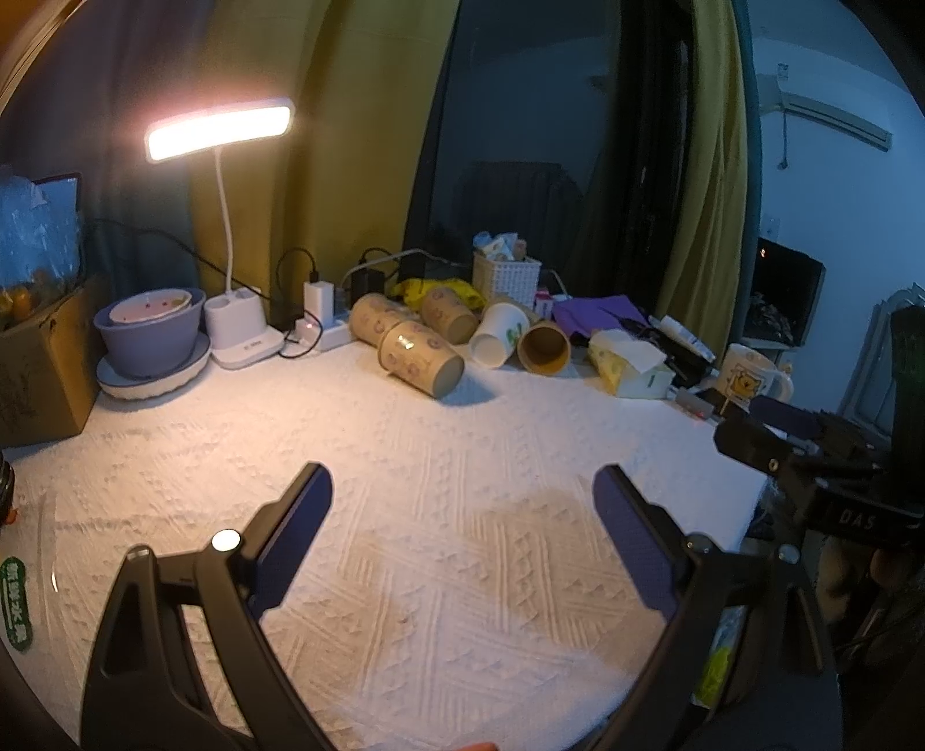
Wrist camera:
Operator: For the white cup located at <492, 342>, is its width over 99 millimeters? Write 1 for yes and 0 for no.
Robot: 0
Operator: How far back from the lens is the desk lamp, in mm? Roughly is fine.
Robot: 421 millimeters
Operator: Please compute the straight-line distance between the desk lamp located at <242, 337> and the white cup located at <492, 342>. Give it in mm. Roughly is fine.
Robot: 344 millimeters
